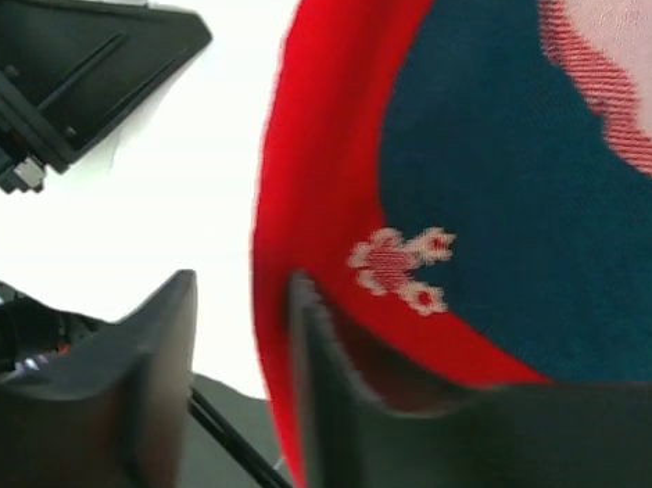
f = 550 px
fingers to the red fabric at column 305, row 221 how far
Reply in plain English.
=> From the end effector fingertips to the red fabric it is 2.5 cm.
